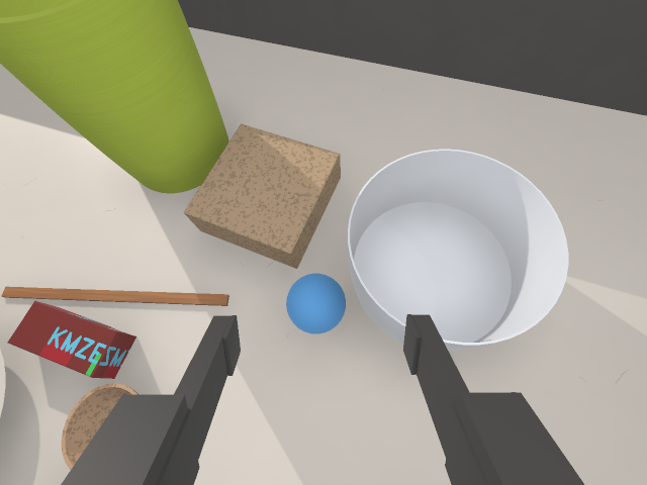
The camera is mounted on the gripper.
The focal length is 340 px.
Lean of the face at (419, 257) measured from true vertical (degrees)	90
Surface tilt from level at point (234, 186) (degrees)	0
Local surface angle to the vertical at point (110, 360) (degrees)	0
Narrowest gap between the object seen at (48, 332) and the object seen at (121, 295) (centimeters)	0.7
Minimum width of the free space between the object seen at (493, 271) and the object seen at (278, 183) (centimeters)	3.5
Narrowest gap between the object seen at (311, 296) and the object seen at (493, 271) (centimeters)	0.8
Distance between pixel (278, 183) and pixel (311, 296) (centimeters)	9.9
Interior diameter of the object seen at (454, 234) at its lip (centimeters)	12.6
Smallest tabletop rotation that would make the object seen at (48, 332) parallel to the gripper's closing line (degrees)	19
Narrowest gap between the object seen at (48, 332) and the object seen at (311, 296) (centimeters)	12.2
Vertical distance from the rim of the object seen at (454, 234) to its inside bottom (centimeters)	6.3
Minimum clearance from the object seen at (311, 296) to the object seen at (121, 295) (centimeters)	5.3
